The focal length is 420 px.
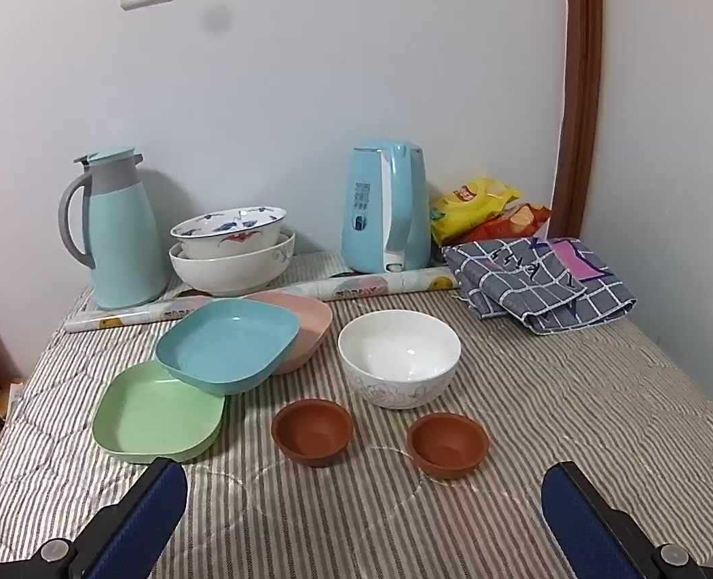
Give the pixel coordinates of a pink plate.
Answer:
(306,314)

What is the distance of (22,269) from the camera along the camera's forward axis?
0.623m

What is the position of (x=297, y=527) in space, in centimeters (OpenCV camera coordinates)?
(-4.8, 18.6, 28.8)

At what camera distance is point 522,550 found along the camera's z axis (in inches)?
10.29

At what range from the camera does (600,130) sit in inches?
27.97

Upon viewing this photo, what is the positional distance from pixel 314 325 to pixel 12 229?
2.055 feet

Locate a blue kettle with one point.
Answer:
[388, 206]

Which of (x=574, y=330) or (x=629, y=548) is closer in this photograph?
(x=629, y=548)

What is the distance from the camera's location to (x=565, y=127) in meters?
0.761

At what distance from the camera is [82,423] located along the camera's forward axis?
376 mm

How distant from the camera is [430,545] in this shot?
0.273 metres

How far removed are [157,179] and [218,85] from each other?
0.616 ft

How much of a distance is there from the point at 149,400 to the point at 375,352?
25.7 cm

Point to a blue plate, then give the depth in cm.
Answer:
(228, 351), 43.7 cm

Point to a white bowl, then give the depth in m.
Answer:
[399,358], 0.452 m

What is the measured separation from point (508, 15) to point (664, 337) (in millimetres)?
666

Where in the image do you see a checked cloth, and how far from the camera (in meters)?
(540, 280), 0.588 meters

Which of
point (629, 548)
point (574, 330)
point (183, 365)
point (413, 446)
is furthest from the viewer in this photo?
point (574, 330)

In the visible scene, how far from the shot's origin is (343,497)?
315 millimetres

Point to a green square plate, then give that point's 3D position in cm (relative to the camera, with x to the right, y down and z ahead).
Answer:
(160, 413), at (-20.7, 12.4, 39.1)

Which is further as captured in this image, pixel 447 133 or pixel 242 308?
pixel 447 133

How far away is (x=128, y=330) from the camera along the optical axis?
53.7 cm

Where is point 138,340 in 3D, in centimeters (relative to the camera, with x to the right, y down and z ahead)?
(-29.9, 6.2, 51.7)
